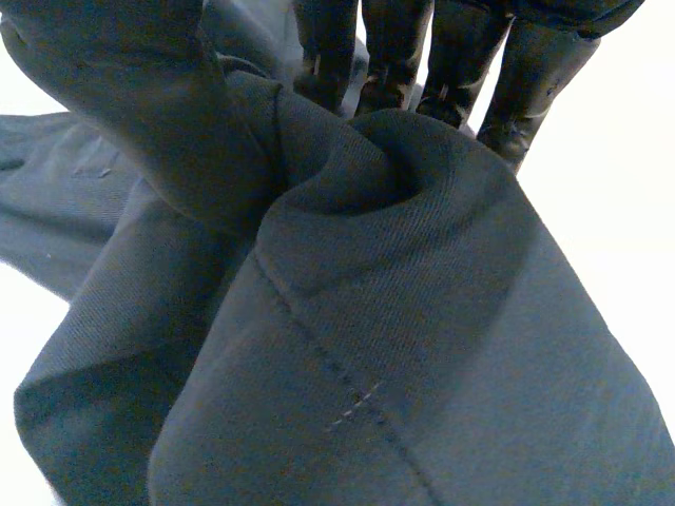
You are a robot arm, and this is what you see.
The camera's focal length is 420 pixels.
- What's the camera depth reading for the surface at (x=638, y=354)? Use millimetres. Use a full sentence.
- Measured from the camera, the surface at (x=638, y=354) is 443 millimeters away.
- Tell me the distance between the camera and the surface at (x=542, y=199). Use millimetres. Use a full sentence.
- From the lens, the surface at (x=542, y=199) is about 480 millimeters away.
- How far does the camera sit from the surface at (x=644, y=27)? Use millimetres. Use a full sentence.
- The surface at (x=644, y=27) appears at a camera distance of 409 millimeters.
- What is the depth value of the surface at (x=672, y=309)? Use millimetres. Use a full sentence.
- The surface at (x=672, y=309) sits 447 millimeters from the camera.
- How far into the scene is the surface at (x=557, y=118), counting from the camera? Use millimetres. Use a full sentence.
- Along the camera's viewing axis, the surface at (x=557, y=118) is 458 millimeters out.
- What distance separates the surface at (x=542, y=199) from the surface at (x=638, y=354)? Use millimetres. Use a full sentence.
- Between the surface at (x=542, y=199) and the surface at (x=638, y=354), the distance is 195 millimeters.
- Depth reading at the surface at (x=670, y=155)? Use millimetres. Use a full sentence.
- Seen from the camera, the surface at (x=670, y=155) lies at a depth of 422 millimeters.
